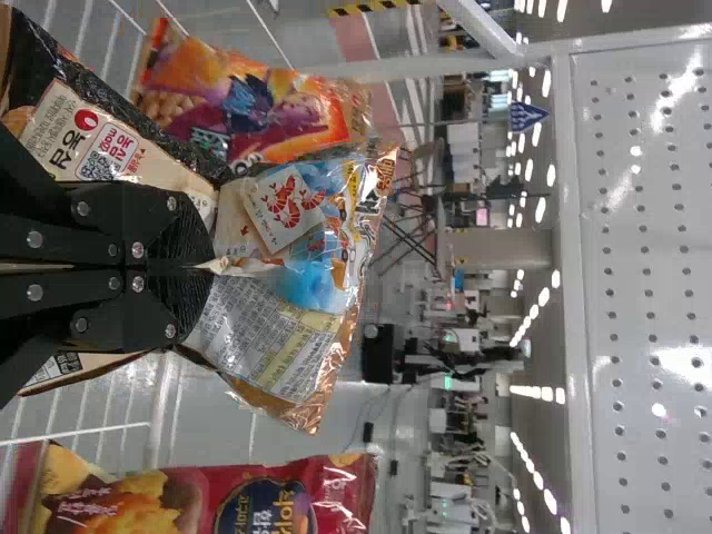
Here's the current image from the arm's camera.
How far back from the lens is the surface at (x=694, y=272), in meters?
That's 0.301 meters.
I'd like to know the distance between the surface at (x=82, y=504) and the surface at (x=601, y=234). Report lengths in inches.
About 15.8 inches apart.
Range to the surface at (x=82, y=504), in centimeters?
The camera is 27.8 centimeters from the surface at (x=82, y=504).
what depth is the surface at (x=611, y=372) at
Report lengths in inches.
Roughly 11.9 inches.
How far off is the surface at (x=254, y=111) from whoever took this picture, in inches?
14.5 inches.
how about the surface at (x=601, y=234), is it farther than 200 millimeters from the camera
yes
